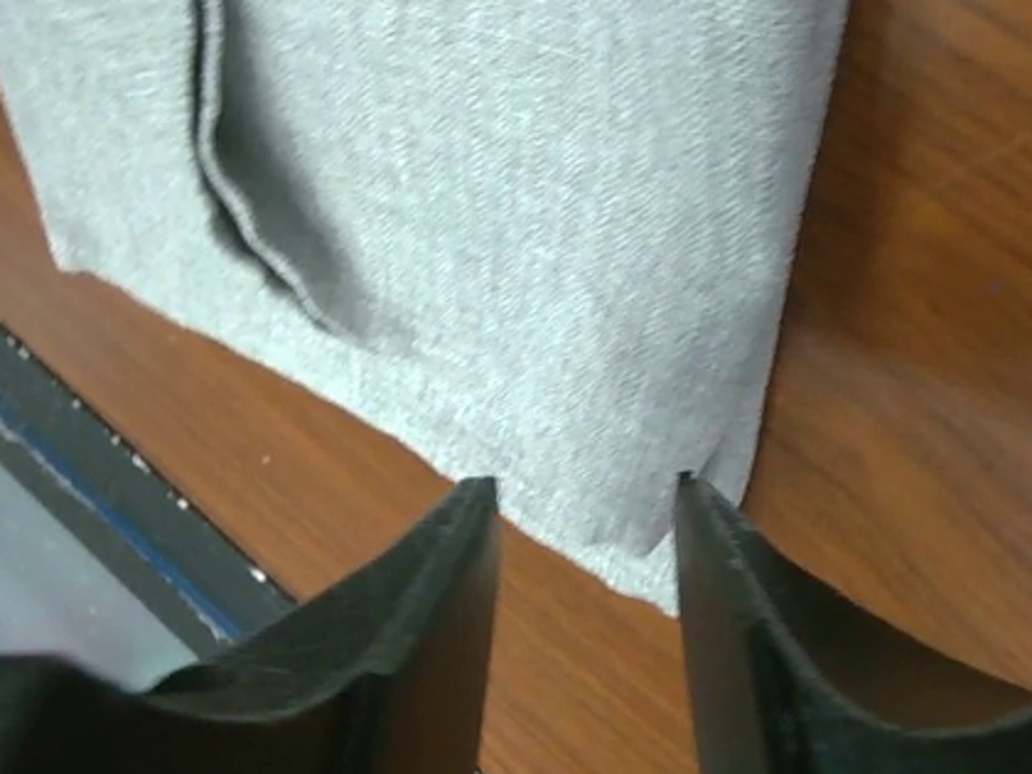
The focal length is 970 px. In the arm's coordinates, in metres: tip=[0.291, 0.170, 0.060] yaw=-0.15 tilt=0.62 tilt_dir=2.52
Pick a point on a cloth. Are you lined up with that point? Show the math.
Cloth: pixel (421, 82)
Where the gripper would land if lowered vertically: (696, 377)
Offset right in the image ≈ -0.068 m
Offset up in the image ≈ 0.040 m
Image right, in the arm's axes = (cos(yaw), sin(yaw)) = (cos(-0.15), sin(-0.15)) = (0.989, -0.149)
Image up, in the arm's axes = (-sin(yaw), cos(yaw)) = (0.149, 0.989)
Move = offset right · image right + offset up · image up = -0.068 · (0.989, -0.149) + 0.040 · (0.149, 0.989) = (-0.061, 0.050) m
Goal = tip + move = (0.291, 0.170) + (-0.061, 0.050) = (0.230, 0.220) m
Distance to move = √((-0.061)² + 0.050²) = 0.079 m
Lined up (within 0.02 m)? 0.079 ≥ 0.02, so no
